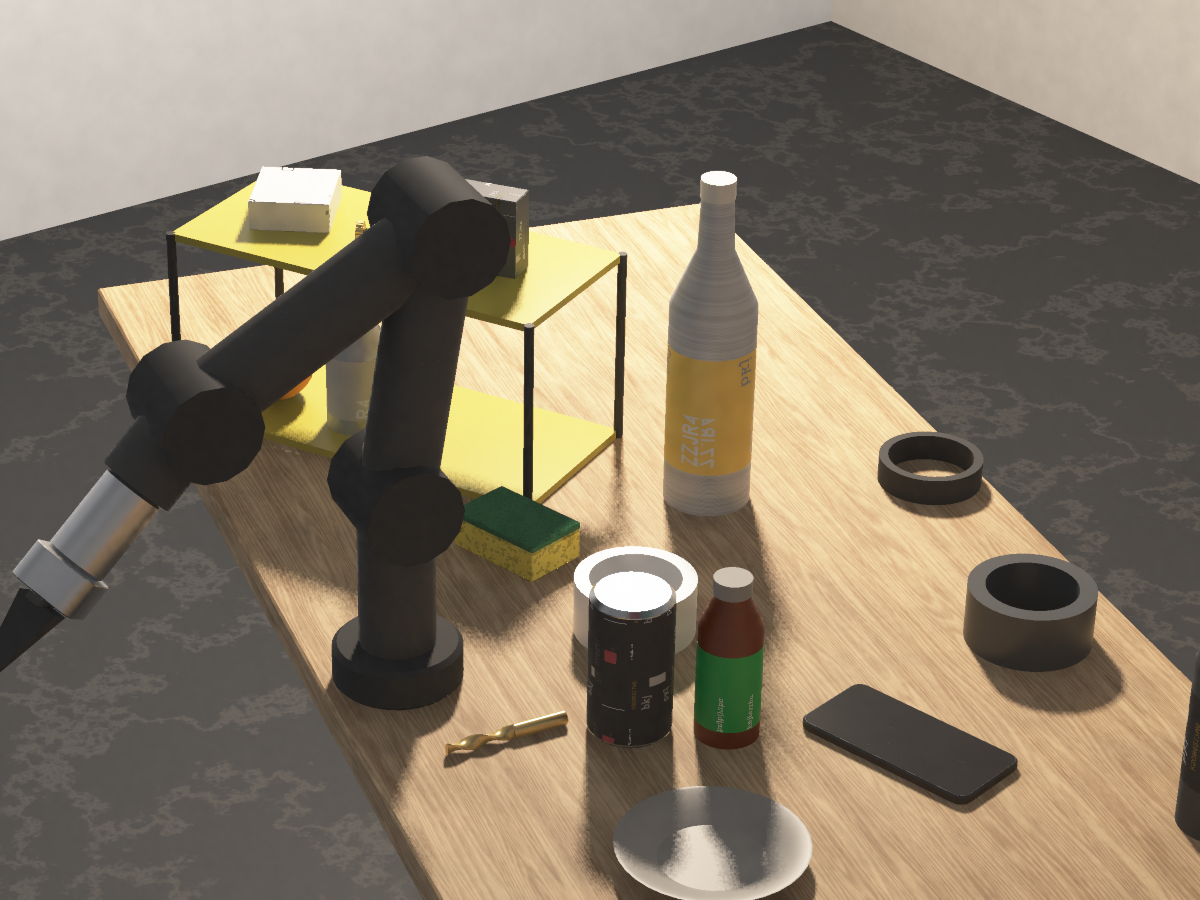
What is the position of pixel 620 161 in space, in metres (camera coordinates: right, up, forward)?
(0.036, 0.504, 5.358)

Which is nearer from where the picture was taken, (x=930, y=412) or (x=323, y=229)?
(x=323, y=229)

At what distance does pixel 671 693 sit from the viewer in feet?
7.653

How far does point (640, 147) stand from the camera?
5.415 meters

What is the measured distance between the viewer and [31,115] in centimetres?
496.1

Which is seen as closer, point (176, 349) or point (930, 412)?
point (176, 349)

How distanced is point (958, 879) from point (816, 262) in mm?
2876

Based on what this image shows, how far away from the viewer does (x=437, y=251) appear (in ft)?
7.243

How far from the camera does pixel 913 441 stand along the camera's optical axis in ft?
8.986

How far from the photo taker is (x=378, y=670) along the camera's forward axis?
2.360 metres

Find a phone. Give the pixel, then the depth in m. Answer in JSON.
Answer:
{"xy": [910, 743], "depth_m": 2.333}

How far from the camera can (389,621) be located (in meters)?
2.357

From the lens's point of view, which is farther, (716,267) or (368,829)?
(368,829)

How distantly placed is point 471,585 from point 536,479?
17.8 centimetres

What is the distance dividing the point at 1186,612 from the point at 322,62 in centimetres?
196.0

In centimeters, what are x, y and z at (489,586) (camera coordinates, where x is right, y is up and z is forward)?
(-9.2, -11.3, 254.1)

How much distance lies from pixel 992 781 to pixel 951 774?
31mm

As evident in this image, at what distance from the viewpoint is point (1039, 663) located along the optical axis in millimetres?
2437
